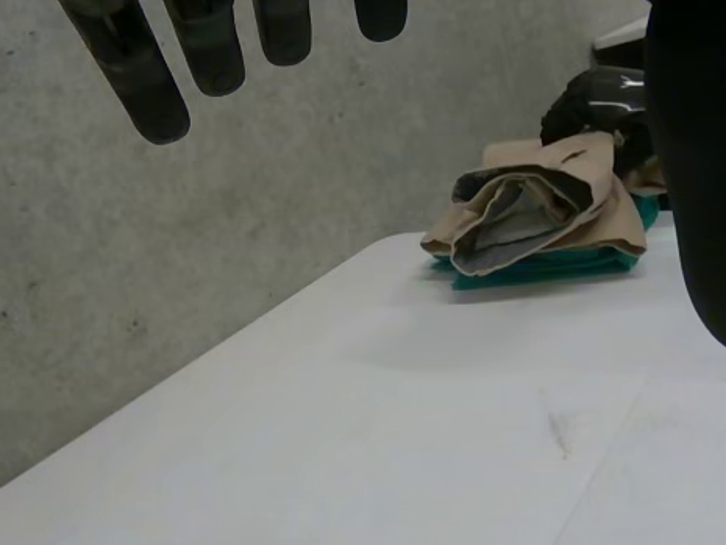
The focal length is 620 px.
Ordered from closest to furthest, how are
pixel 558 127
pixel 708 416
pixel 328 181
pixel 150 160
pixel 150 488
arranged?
pixel 708 416
pixel 150 488
pixel 558 127
pixel 150 160
pixel 328 181

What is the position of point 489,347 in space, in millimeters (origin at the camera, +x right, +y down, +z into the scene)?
(113, 67, 544)

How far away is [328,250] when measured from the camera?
946 millimetres

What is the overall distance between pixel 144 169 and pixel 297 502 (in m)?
0.469

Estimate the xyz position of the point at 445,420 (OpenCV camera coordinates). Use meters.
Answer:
(0.063, 0.113, 0.464)

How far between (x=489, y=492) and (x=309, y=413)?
211 mm

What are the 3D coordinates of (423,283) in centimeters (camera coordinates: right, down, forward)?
(7.5, 1.3, 75.0)

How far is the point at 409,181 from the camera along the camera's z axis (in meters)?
1.082

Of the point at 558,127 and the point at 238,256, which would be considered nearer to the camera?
the point at 558,127

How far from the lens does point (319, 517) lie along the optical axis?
1.344 ft

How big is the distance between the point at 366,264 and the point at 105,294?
358mm

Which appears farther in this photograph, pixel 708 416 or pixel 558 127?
pixel 558 127

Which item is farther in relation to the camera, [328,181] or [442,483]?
[328,181]

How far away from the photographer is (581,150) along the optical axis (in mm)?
577

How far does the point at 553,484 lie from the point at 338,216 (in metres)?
0.651

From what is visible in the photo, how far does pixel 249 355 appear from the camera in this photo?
729mm

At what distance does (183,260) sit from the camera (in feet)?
2.546

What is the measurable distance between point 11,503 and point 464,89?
99.2 centimetres

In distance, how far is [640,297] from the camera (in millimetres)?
535

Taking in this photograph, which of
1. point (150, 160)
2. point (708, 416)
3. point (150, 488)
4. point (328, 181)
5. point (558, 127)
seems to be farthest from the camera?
point (328, 181)

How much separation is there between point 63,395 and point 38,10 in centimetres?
41.0

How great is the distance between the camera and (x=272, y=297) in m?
0.871

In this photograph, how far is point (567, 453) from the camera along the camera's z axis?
384 millimetres
